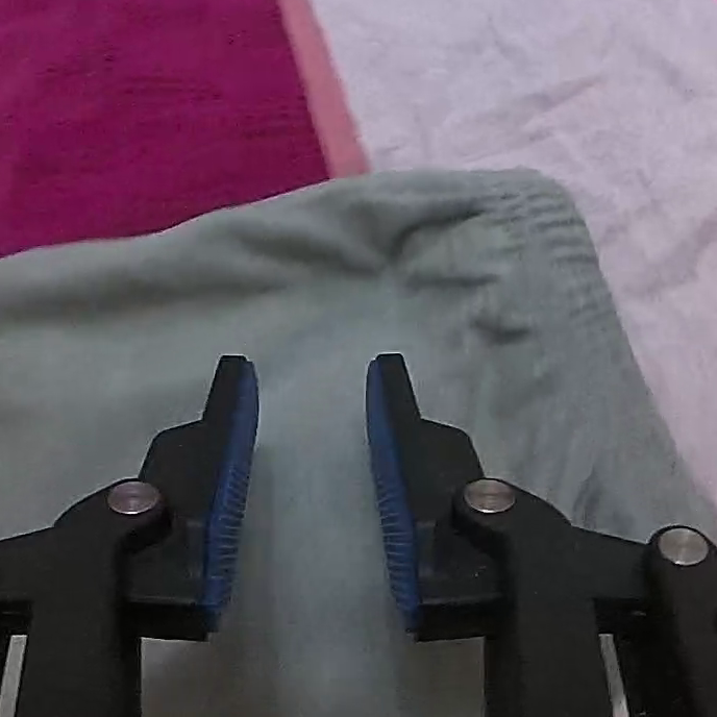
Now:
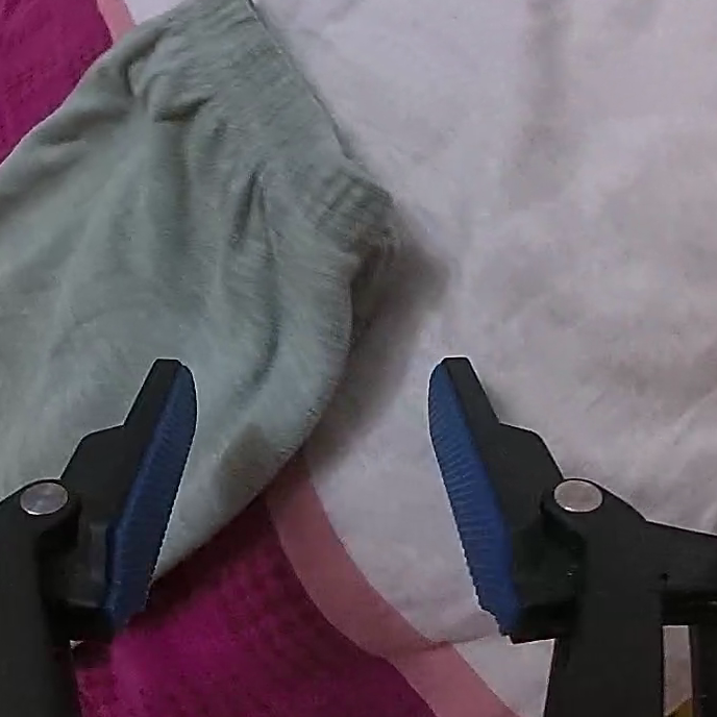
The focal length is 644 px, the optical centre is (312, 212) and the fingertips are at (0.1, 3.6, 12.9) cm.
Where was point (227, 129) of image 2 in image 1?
[555, 380]
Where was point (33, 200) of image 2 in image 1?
[194, 307]
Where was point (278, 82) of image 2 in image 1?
[620, 360]
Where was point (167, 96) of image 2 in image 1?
[496, 309]
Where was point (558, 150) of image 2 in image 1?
out of view
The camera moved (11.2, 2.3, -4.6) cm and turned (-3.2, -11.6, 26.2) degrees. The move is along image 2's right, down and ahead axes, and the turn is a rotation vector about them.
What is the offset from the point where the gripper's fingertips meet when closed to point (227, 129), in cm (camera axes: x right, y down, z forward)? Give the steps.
Match in image 1: (555, 380)
Lens distortion: large, but it has little effect on this depth
With the camera's turn undone = (555, 380) rotated by (3.2, 11.6, -26.2) degrees = (760, 192)
Shift in x = 760 − 227 = 533 px
Pixels from centre = 760 − 312 = 448 px
Depth = (focal length × move right − pixels from centre × move ahead) / shift = (644 × 11.2 − 448 × (-4.6)) / 533 = (7212.8 − (-2060.8)) / 533 = 9273.6 / 533 = 17.4 cm
Right of the camera = (x − centre x) × depth / focal length = (227 − 312) × 17.4 / 644 = -2.3 cm
Down from the camera = (y − centre y) × depth / focal length = (129 − 212) × 17.4 / 644 = -2.2 cm
Offset = (right, down, depth) − fingertips = (-2.3, -2.2, 17.4) − (0.1, 3.6, 12.9) = (-2.4, -5.8, 4.5) cm
If I closed now, would that point be between the fingertips? no
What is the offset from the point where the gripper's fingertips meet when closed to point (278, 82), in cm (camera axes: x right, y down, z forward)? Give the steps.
Match in image 1: (620, 360)
Lens distortion: large, but it has little effect on this depth
With the camera's turn undone = (620, 360) rotated by (3.2, 11.6, -26.2) degrees = (826, 139)
Shift in x = 826 − 278 = 548 px
Pixels from centre = 826 − 312 = 514 px
Depth = (focal length × move right − pixels from centre × move ahead) / shift = (644 × 11.2 − 514 × (-4.6)) / 548 = (7212.8 − (-2364.4)) / 548 = 9577.2 / 548 = 17.5 cm
Right of the camera = (x − centre x) × depth / focal length = (278 − 312) × 17.5 / 644 = -0.9 cm
Down from the camera = (y − centre y) × depth / focal length = (82 − 212) × 17.5 / 644 = -3.5 cm
Offset = (right, down, depth) − fingertips = (-0.9, -3.5, 17.5) − (0.1, 3.6, 12.9) = (-1.0, -7.1, 4.6) cm
If I closed now, would that point be between the fingertips? no
